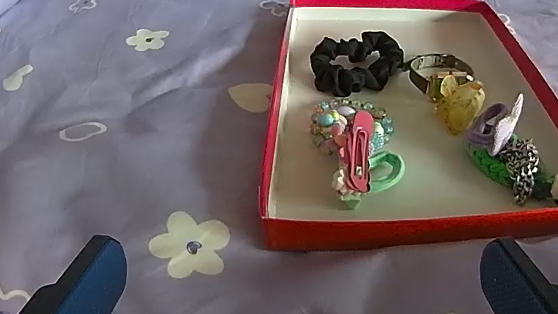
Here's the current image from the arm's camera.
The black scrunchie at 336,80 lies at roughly 0.329 m from the camera.
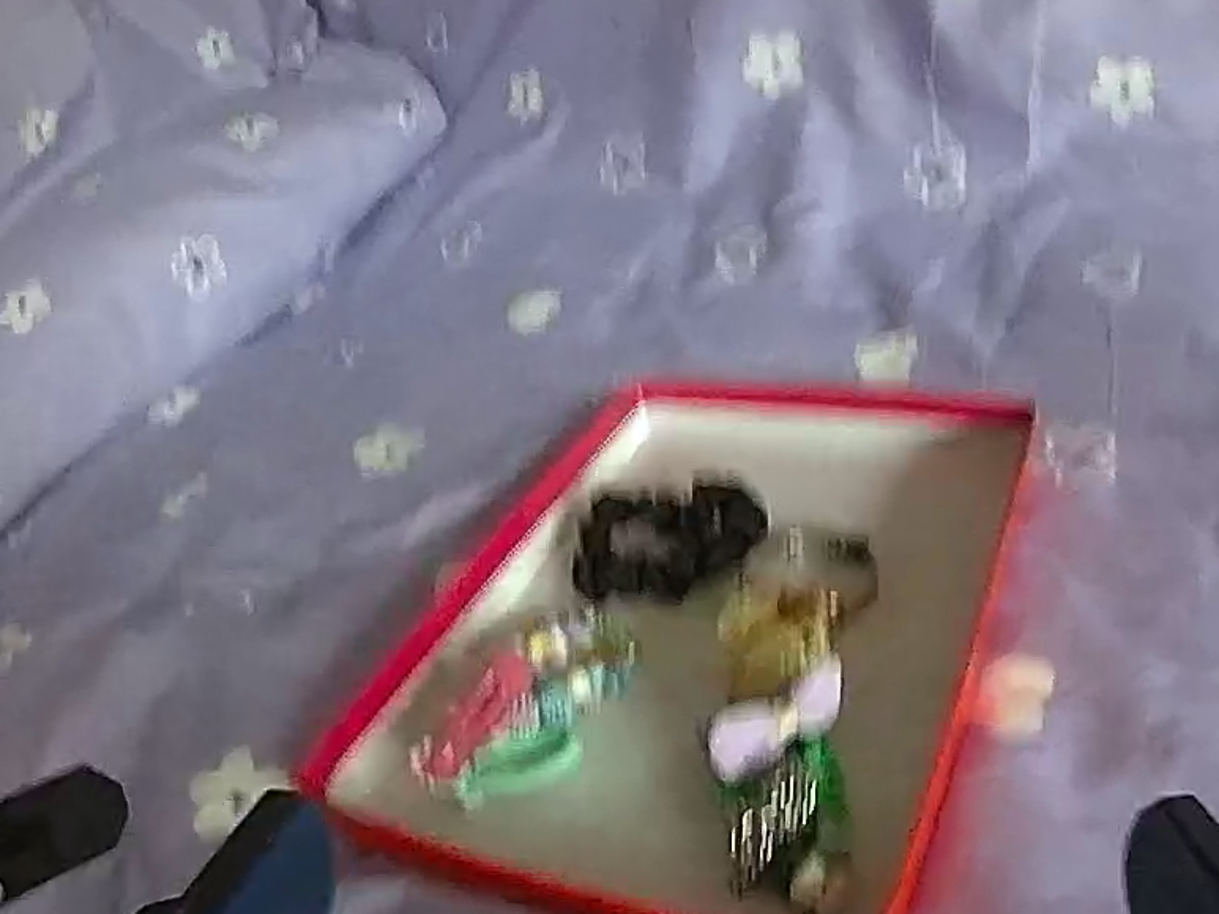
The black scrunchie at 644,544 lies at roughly 0.426 m from the camera.
